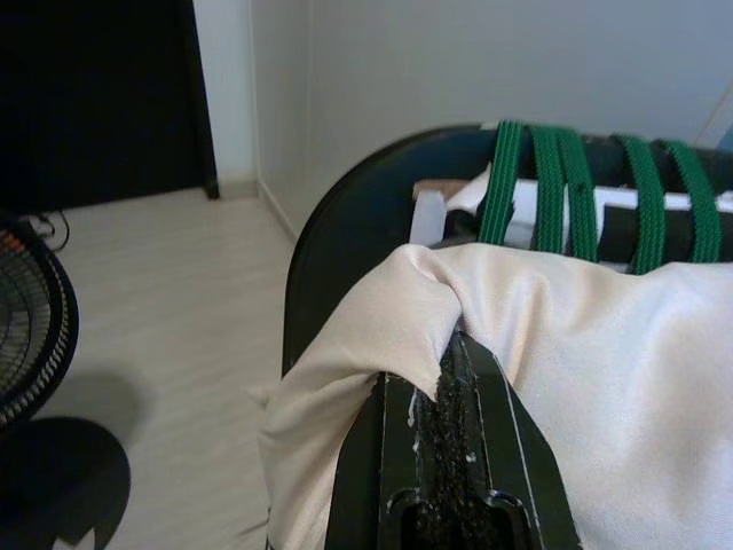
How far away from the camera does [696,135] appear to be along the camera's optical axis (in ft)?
1.13

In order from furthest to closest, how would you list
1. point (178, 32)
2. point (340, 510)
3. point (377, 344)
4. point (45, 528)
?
point (178, 32), point (45, 528), point (377, 344), point (340, 510)

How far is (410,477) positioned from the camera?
6.7 cm

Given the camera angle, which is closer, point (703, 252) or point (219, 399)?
point (703, 252)

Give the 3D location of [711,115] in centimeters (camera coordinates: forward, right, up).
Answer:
(33.4, 24.3, 11.3)

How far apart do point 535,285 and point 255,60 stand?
113.2cm

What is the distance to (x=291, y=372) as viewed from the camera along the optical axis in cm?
12.1

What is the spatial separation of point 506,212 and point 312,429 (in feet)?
0.64

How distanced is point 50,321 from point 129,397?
42.6cm

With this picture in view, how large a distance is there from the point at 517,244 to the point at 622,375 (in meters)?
0.17

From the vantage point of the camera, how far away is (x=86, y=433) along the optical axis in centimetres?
85.3

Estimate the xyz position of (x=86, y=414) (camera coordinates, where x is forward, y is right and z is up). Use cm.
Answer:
(88.1, -54.0, -26.6)

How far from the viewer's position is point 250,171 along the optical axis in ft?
4.35

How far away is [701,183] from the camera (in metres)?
0.28

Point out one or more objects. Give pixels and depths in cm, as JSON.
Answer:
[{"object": "cloth", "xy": [550, 345], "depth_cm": 10.8}]

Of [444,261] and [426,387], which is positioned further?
[444,261]

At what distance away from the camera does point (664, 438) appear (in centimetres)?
9.5

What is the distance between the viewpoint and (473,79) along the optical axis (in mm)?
516
